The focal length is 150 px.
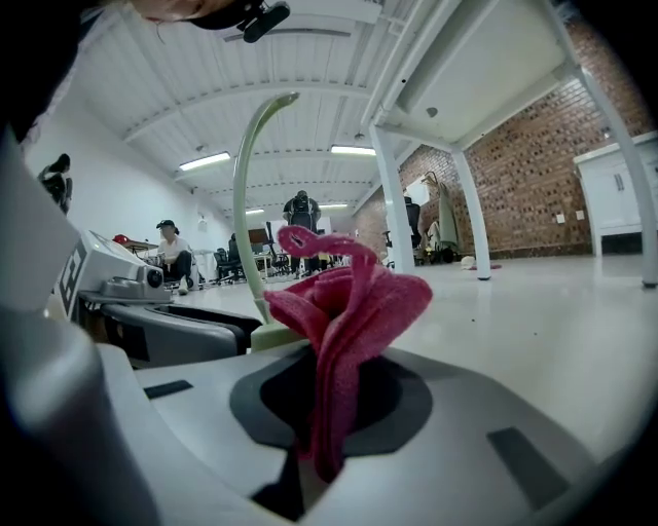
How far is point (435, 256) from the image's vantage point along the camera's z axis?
2.201 meters

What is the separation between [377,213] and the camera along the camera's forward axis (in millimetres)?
4850

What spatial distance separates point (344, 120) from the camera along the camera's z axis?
239.3cm

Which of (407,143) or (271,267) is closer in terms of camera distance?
(407,143)

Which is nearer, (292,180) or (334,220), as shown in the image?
(292,180)

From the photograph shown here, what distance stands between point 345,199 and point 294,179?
228.0cm

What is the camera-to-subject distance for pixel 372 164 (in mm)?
3967

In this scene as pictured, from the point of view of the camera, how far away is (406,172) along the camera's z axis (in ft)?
10.446

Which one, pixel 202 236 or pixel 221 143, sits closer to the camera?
pixel 221 143

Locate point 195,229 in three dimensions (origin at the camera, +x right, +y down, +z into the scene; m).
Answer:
(-4.039, -1.003, 3.639)

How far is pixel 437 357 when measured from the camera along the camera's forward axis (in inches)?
7.08

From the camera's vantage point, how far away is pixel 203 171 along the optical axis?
2.972m

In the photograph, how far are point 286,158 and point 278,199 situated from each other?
262.5cm

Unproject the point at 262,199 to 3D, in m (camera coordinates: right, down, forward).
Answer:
(-2.663, -2.423, 5.344)

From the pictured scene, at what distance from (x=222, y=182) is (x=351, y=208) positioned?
4679 mm

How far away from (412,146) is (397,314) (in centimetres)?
413.8

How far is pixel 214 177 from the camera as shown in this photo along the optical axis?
336.9 centimetres

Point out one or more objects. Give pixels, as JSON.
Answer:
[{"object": "handle", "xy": [241, 205]}]
